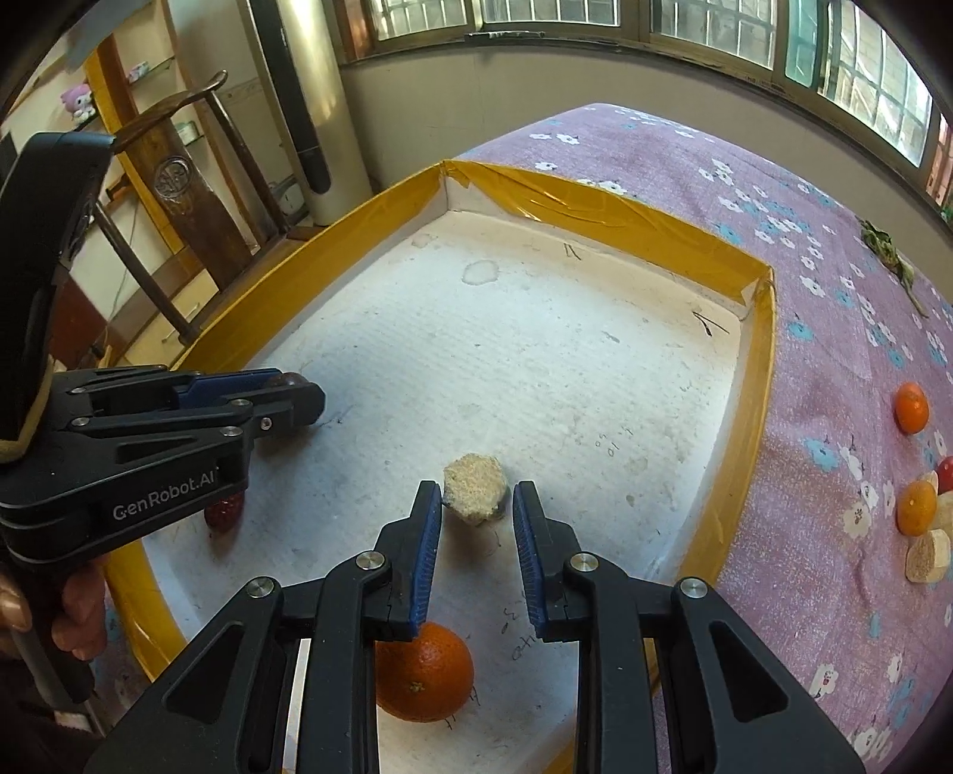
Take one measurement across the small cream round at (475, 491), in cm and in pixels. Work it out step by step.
Actual span ≈ 2.6 cm
Edges: (475, 453), (475, 526)
Span in pixels = 526 − 453 = 73 px
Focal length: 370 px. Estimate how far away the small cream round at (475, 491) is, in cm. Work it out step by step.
Depth = focal length × actual span ÷ span in pixels = 370 × 2.6 ÷ 73 = 13.2 cm
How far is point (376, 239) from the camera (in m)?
0.217
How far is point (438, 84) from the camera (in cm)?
109.3
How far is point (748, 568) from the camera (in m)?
0.105
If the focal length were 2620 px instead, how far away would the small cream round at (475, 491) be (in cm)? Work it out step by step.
Depth = focal length × actual span ÷ span in pixels = 2620 × 2.6 ÷ 73 = 93.3 cm
